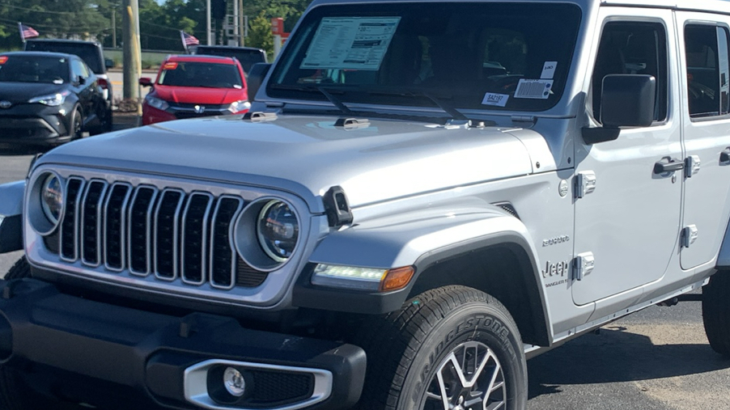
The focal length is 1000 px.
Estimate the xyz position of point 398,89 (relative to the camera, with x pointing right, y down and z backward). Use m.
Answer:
(0.15, -0.52, -4.51)

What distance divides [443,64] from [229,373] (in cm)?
203

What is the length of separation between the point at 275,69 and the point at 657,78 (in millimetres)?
1863

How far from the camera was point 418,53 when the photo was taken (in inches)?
182

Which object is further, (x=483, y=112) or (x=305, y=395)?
(x=483, y=112)

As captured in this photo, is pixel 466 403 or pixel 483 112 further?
pixel 483 112

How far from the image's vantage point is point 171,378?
2993 millimetres

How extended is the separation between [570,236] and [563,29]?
93 centimetres

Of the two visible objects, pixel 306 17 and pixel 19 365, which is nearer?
pixel 19 365

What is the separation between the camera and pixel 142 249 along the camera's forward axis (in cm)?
344

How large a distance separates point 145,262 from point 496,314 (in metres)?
1.20

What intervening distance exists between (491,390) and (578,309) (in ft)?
2.47

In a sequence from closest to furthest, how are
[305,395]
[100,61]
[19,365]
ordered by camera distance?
1. [305,395]
2. [19,365]
3. [100,61]

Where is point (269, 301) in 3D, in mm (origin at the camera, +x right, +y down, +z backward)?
(-293, 300, -3144)

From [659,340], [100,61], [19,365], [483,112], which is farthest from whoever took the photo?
[100,61]

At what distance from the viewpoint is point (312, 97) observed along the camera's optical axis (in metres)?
4.74

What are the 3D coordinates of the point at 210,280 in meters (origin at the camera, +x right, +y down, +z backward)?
(-0.49, 0.24, -3.25)

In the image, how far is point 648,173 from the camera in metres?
4.54

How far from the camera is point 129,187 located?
3.50 meters

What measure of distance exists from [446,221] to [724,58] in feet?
8.83

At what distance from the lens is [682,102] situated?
4.82m

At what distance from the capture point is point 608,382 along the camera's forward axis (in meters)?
5.39

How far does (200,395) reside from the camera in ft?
9.88
